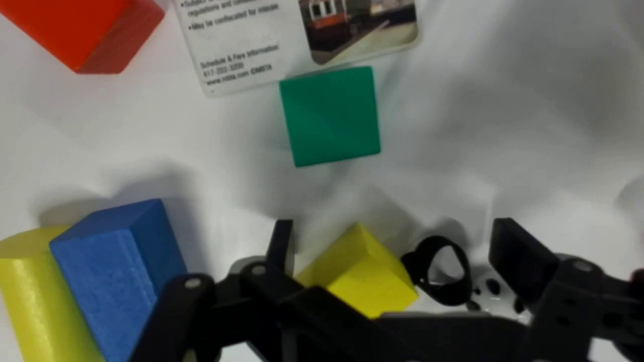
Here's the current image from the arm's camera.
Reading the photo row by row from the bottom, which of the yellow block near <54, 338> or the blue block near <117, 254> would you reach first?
the yellow block
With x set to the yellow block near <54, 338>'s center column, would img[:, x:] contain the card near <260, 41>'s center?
yes
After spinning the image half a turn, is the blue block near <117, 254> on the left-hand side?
no
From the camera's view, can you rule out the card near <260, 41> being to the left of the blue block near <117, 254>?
yes
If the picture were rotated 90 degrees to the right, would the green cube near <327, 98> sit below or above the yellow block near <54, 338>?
below
